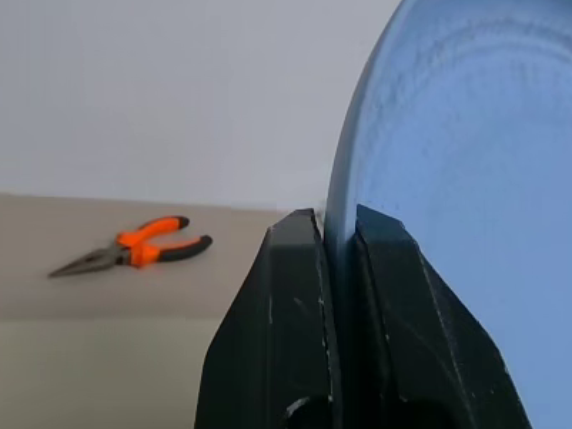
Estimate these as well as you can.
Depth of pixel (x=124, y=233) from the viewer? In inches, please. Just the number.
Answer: 21.2
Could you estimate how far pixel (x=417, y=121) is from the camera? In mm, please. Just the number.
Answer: 133
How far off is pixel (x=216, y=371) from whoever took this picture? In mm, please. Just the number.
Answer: 65
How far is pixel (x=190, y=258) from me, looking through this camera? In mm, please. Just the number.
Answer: 546
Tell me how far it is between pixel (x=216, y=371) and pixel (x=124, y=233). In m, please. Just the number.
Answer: 0.495
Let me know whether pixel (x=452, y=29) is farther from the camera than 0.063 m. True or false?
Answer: True.
